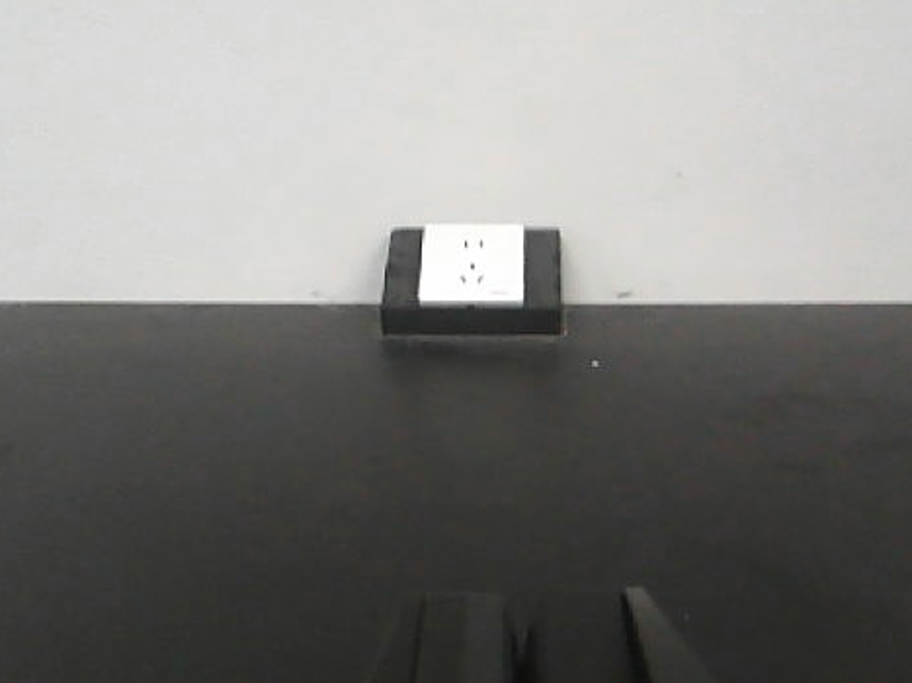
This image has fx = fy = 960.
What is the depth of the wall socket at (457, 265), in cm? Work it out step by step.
Real size ~ 8.5 cm
Edge pixels: (420, 265), (524, 265)
Apparent size = 524 - 420 = 104 px
Distance = focal length * real size / apparent size = 960 * 8.5 / 104 = 78.5 cm
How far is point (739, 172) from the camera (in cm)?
80.9
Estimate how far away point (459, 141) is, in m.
0.804
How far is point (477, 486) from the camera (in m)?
0.544
